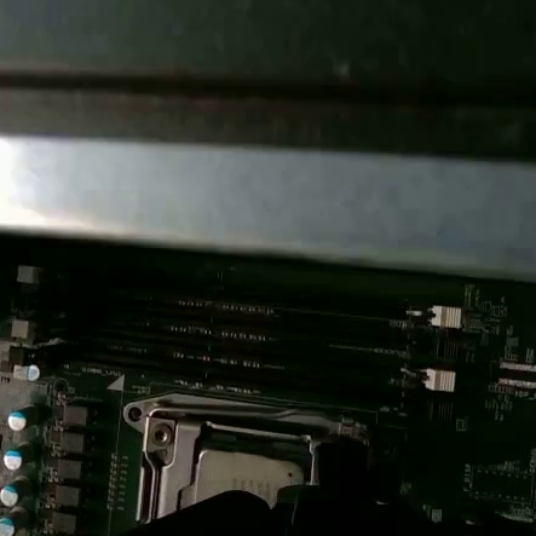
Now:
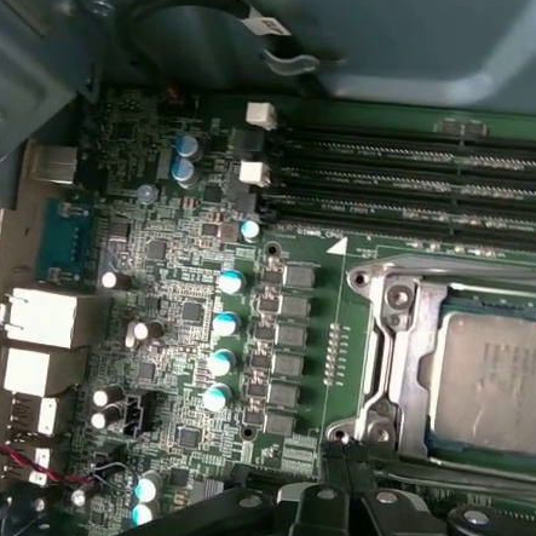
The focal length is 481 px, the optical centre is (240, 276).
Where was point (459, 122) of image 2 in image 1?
[217, 268]
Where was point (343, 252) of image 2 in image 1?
[121, 388]
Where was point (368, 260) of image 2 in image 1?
[142, 396]
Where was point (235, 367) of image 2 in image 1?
[31, 492]
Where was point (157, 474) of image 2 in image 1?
out of view
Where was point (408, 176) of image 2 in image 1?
[173, 320]
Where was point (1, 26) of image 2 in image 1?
out of view
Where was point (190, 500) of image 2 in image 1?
out of view
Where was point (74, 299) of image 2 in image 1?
out of view
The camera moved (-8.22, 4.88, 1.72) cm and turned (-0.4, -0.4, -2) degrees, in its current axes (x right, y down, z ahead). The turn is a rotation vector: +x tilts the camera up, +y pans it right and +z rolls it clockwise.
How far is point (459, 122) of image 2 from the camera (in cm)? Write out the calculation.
Match in image 1: (217, 268)
Lens distortion: small
Without the rotation = (217, 268) rotated by (0.4, 0.4, 2) degrees = (221, 264)
Disparity in x = 221 - 459 = -238 px
Pixels from centre = 221 - 240 = -19 px
Depth = (focal length × move right - pixels from centre × move ahead) / disparity = (481 × (-8.22) - (-19) × 1.72) / (-238) = (-3953.82 - (-32.68)) / (-238) = -3921.14 / (-238) = 16.5 cm
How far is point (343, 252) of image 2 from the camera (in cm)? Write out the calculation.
Match in image 1: (121, 388)
Lens distortion: small
Without the rotation = (121, 388) rotated by (0.4, 0.4, 2) degrees = (121, 380)
Disparity in x = 121 - 343 = -222 px
Pixels from centre = 121 - 240 = -119 px
Depth = (focal length × move right - pixels from centre × move ahead) / disparity = (481 × (-8.22) - (-119) × 1.72) / (-222) = (-3953.82 - (-204.68)) / (-222) = -3749.14 / (-222) = 16.9 cm
